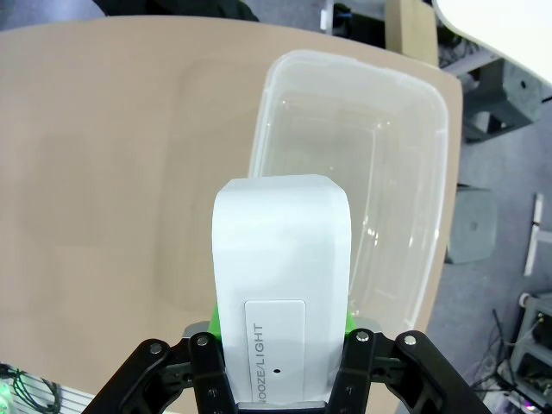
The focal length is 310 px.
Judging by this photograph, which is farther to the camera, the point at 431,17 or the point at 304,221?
the point at 431,17

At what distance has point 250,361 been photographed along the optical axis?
10.3 centimetres

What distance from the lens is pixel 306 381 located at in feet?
0.35

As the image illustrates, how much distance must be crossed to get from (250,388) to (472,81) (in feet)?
5.26

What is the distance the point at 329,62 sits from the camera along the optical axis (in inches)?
11.56

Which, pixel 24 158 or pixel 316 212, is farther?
pixel 24 158

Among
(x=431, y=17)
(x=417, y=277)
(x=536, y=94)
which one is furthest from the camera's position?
(x=431, y=17)

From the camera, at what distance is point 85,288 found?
0.38 m

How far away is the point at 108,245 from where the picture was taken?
15.07 inches

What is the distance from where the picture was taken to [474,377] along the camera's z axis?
60.88 inches

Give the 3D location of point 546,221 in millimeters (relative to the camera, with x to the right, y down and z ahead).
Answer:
(1744, 50, 1495)

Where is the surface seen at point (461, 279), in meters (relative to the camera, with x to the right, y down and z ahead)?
(0.967, 0.344, 1.434)

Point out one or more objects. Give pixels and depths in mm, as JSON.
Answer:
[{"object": "bare clock", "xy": [282, 284], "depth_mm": 97}]

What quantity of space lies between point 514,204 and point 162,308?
186.2 centimetres

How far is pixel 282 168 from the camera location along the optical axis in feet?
1.30

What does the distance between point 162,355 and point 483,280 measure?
1838 mm

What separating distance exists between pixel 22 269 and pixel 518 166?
2.12m

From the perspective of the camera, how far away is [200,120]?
38.0cm
